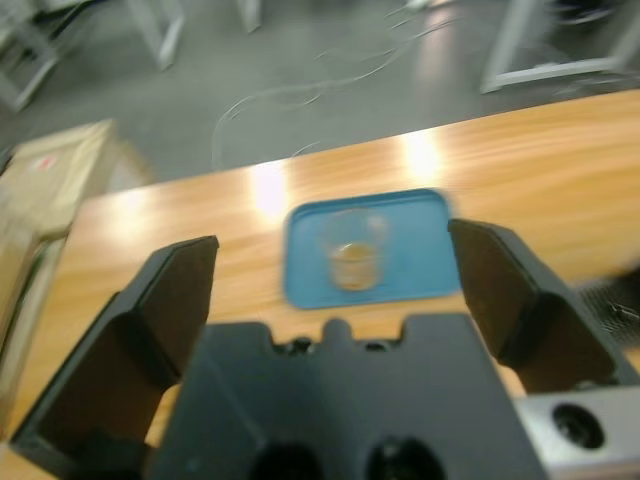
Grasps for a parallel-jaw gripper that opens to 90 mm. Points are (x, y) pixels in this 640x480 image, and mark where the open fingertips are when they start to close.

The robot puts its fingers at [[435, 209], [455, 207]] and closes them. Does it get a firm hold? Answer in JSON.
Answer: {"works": true}

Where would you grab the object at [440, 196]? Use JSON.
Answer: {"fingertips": [[371, 214], [374, 185]]}

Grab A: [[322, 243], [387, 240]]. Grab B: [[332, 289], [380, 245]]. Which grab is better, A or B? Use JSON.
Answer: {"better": "B", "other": "slips"}

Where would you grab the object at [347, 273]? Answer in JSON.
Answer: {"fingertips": [[324, 267], [385, 261]]}

